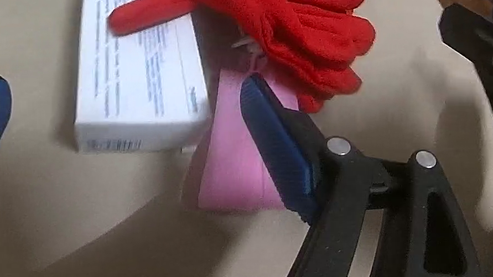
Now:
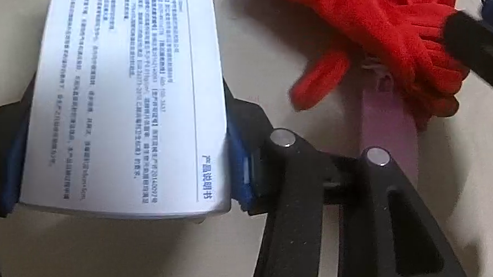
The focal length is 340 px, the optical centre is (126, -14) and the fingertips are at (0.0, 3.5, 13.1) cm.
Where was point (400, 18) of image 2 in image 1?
out of view
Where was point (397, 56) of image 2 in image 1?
[246, 13]
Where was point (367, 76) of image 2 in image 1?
[238, 54]
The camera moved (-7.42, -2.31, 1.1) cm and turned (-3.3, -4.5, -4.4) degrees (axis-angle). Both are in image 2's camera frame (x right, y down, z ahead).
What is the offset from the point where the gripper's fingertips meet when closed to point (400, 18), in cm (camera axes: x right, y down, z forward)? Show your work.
Match in image 1: out of view, so can't triangulate
Estimated depth ≈ 14.7 cm
Right of the camera ≈ 15.8 cm
Down from the camera ≈ 1.9 cm
From the fingertips = (right, down, depth) − fingertips = (15.8, 1.9, 14.7) − (0.0, 3.5, 13.1) = (15.8, -1.6, 1.6) cm
Between the fingers? no
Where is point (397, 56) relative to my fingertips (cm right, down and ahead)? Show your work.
Match in image 1: (246, 13)
Lens distortion: too large to triangulate
Estimated depth ≈ 13.6 cm
Right of the camera ≈ 14.5 cm
Down from the camera ≈ 3.8 cm
From the fingertips = (right, down, depth) − fingertips = (14.5, 3.8, 13.6) − (0.0, 3.5, 13.1) = (14.5, 0.3, 0.5) cm
Between the fingers? no
